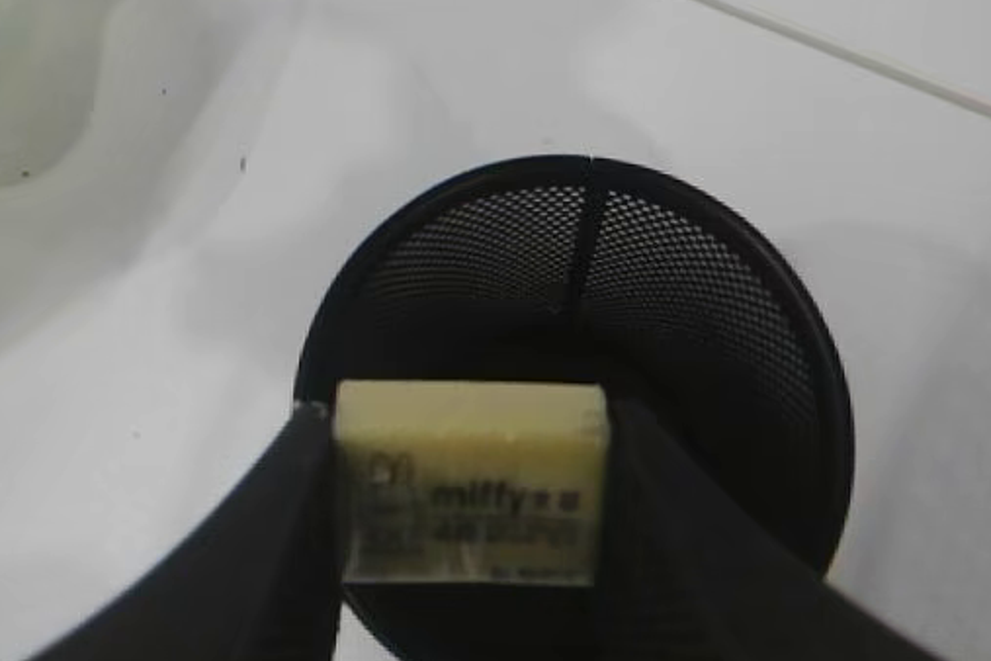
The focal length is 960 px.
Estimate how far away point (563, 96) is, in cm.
27.9
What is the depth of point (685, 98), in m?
0.276
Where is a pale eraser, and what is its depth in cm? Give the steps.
Pixel: (473, 480)
Endpoints: (338, 481), (602, 486)
Span in the image = sqrt((602 - 338)**2 + (486 - 481)**2) = 264 px
Real span ~ 2.9 cm
Distance from the camera = focal length * real span / span in the image = 960 * 2.9 / 264 = 10.5 cm
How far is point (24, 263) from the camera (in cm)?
26.7
